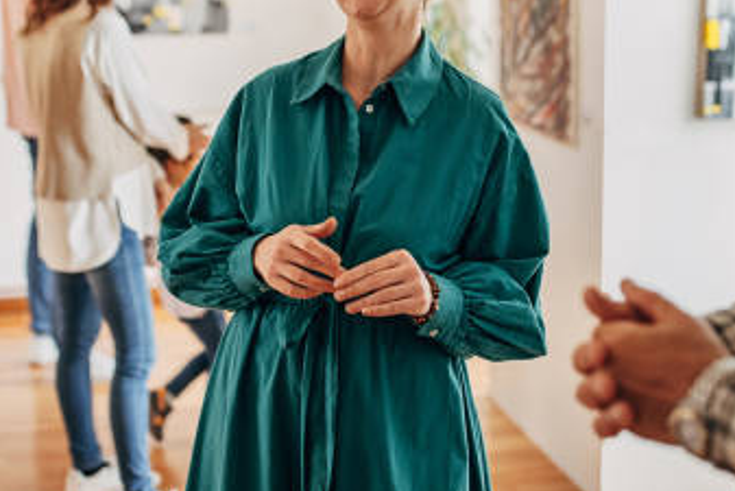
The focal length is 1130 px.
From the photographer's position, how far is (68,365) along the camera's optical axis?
3443mm

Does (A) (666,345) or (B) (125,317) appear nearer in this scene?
(A) (666,345)

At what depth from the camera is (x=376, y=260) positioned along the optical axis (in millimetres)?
1681

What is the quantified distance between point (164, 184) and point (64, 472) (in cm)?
113

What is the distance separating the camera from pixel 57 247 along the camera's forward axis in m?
3.26

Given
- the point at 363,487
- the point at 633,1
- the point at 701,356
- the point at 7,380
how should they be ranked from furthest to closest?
the point at 7,380, the point at 633,1, the point at 363,487, the point at 701,356

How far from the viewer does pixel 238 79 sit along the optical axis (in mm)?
5689

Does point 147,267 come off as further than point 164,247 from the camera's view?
Yes

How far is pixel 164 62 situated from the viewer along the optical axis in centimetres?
558

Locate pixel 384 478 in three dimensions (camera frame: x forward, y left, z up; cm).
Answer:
(178, -3, -36)

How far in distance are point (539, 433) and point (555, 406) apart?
18cm

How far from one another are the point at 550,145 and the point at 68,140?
58.0 inches

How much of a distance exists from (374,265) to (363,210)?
0.17 m

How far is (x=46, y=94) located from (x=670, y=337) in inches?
98.5

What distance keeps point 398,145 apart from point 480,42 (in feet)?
13.3

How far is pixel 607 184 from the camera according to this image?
3.25 m

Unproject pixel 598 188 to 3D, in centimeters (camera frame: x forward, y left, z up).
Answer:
(327, -67, 16)

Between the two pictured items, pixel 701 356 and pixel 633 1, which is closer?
pixel 701 356

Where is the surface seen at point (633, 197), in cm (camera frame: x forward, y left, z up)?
(328, -77, 14)

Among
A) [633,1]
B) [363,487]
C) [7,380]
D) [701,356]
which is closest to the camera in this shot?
[701,356]

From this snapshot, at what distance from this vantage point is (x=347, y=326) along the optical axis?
182 centimetres

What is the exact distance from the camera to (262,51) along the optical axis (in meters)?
5.67

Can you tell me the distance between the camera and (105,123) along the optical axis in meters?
3.32
